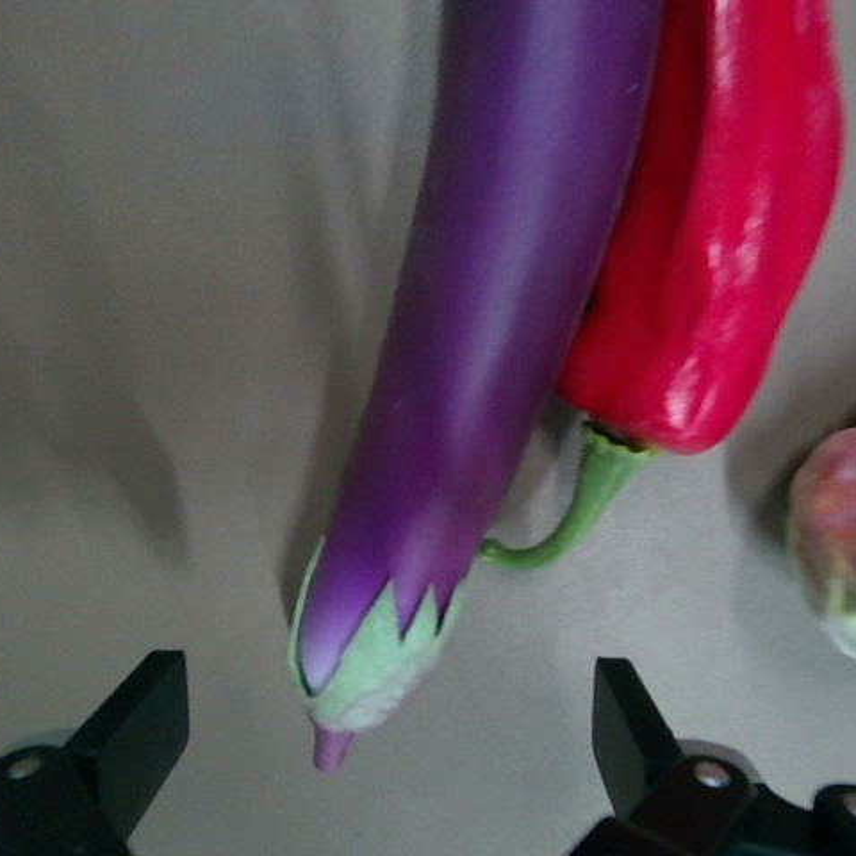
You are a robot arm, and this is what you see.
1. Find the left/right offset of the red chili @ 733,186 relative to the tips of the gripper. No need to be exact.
6 cm right to line up with the red chili @ 733,186.
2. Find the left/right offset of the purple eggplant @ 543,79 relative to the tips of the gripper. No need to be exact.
3 cm right to line up with the purple eggplant @ 543,79.
